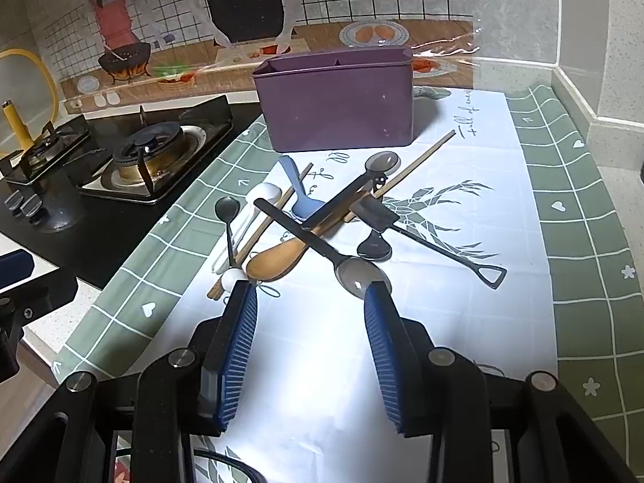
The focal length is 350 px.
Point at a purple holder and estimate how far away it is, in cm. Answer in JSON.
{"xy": [344, 99], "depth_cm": 38.9}
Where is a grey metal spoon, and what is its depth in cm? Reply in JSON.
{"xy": [354, 272], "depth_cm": 27.3}
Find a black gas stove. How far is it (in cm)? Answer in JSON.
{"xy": [80, 197], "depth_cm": 46.4}
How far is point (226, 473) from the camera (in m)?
0.158
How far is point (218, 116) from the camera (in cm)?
52.1
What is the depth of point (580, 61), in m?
0.339
